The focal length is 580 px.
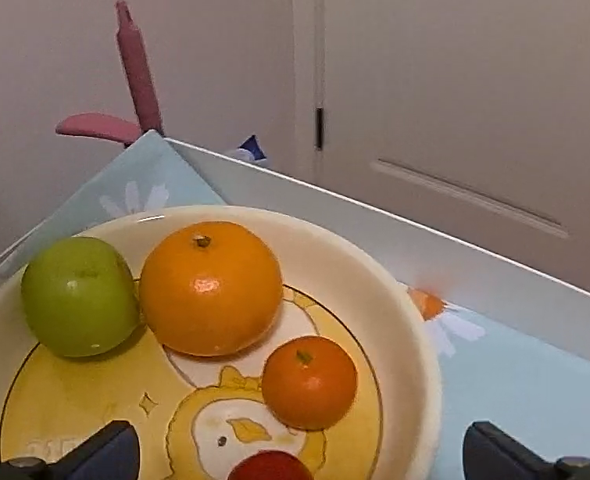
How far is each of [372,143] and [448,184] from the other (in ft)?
0.667

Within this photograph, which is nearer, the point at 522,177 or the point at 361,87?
the point at 522,177

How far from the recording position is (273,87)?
1.293 meters

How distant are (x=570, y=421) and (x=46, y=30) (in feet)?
2.600

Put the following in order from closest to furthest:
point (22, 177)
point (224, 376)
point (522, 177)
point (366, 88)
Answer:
1. point (224, 376)
2. point (22, 177)
3. point (522, 177)
4. point (366, 88)

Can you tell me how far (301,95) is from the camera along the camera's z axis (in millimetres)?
1369

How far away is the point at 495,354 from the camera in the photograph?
257mm

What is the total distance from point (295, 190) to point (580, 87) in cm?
92.0

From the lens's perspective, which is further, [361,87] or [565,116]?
[361,87]

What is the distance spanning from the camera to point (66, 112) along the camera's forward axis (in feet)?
2.725

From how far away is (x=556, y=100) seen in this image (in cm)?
103.7

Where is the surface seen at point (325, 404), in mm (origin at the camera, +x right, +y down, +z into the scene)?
(11, 61, 212)

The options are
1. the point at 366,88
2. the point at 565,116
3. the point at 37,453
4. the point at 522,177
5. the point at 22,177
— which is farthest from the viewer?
the point at 366,88

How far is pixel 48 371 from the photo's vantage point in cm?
24.6

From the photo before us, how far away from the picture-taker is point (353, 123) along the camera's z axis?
1349 mm

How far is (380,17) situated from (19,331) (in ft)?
3.543

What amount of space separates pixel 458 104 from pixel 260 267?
3.410 feet

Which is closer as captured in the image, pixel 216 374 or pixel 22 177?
pixel 216 374

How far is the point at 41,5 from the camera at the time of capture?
2.349 ft

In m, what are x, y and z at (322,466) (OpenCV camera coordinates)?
(0.011, 0.087, 0.213)

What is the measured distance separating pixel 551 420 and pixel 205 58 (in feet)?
3.227

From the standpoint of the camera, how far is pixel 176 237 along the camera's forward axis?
0.244m

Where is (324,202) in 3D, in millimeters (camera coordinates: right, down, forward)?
(15, -19, 290)
